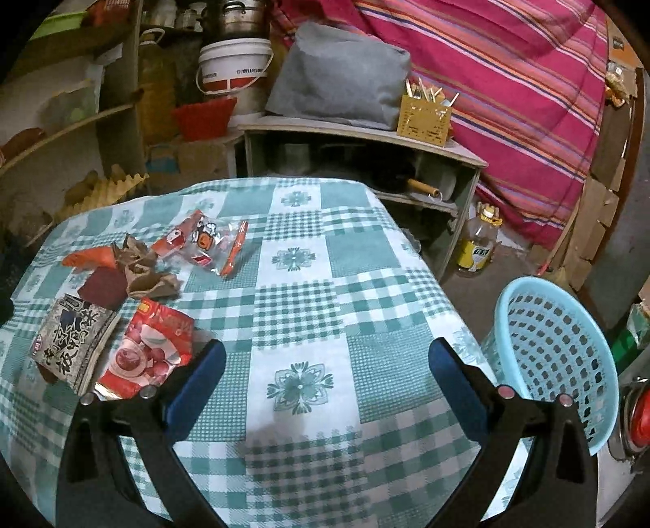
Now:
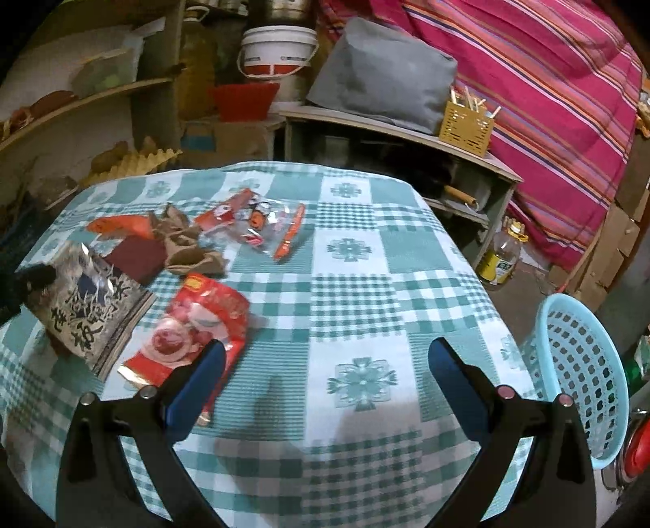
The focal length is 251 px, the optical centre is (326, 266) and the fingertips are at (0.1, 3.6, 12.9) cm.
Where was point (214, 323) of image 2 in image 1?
[161, 341]
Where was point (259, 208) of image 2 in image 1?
[206, 229]
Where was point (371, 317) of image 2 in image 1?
[310, 323]
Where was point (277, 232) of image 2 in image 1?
[223, 250]
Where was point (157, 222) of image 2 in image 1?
[118, 253]
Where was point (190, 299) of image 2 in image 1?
[141, 321]
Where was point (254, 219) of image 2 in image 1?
[202, 240]
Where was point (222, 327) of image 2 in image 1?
[169, 344]
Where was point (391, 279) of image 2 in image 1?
[334, 283]
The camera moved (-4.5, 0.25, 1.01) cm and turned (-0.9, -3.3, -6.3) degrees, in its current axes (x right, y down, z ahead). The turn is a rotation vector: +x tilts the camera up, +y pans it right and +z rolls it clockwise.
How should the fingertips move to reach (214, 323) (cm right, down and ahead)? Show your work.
Match in image 1: (161, 341)
Lens distortion: too large to triangulate
Depth ≈ 14.9 cm
Right of the camera ≈ -7.3 cm
Down from the camera ≈ 3.7 cm
Offset = (right, down, depth) - fingertips = (-7.3, 3.7, 14.9) - (0.1, 3.6, 12.9) = (-7.4, 0.1, 2.0) cm
Would the fingertips close on that exact spot? no
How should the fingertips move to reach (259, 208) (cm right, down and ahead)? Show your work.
Match in image 1: (206, 229)
Lens distortion: too large to triangulate
Depth ≈ 25.8 cm
Right of the camera ≈ -7.1 cm
Down from the camera ≈ -6.2 cm
Offset = (right, down, depth) - fingertips = (-7.1, -6.2, 25.8) - (0.1, 3.6, 12.9) = (-7.2, -9.8, 12.9) cm
Would the fingertips close on that exact spot? no
